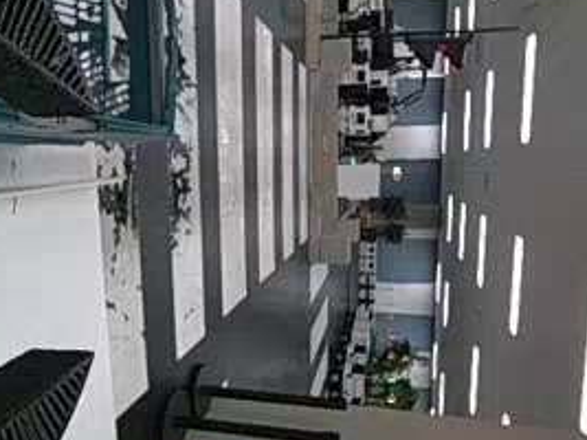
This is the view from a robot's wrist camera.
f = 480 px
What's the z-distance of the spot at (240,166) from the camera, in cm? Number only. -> 357.0
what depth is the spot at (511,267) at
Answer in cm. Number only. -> 646.3
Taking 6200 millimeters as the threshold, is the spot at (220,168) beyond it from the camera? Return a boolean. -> False
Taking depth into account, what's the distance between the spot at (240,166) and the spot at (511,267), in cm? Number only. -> 447.8
